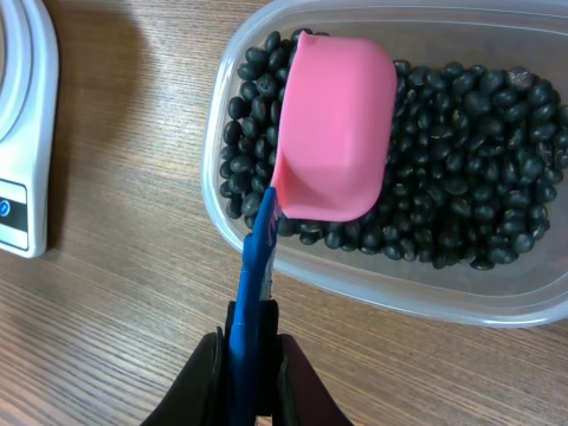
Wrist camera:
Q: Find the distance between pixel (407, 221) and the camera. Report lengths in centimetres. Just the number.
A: 18.3
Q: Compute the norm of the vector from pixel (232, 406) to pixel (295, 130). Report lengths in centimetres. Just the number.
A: 9.2
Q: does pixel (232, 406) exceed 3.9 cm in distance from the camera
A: yes
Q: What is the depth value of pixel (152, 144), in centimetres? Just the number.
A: 26.7
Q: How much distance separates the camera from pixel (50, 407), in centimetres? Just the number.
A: 32.0
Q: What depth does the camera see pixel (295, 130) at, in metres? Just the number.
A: 0.136
